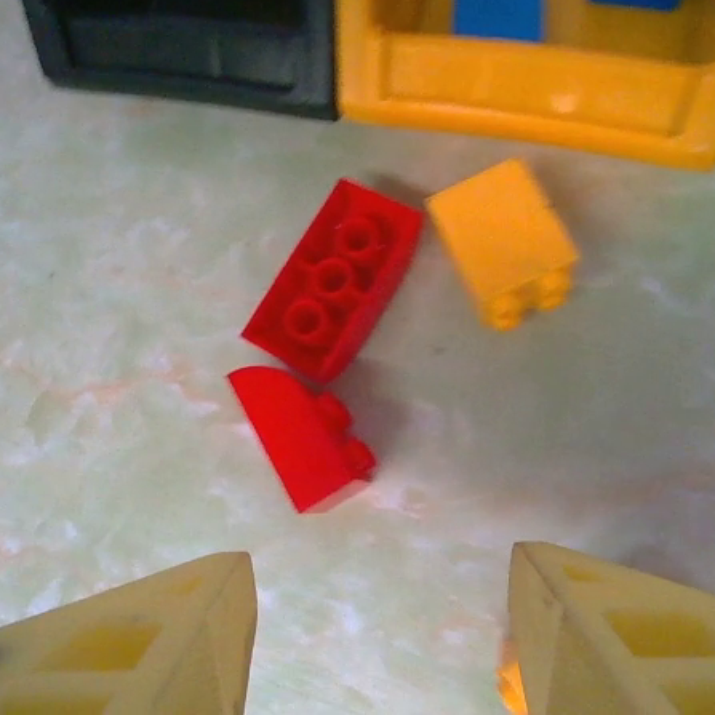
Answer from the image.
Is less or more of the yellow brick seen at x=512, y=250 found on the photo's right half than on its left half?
More
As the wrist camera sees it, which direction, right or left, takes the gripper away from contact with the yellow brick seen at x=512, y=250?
Left
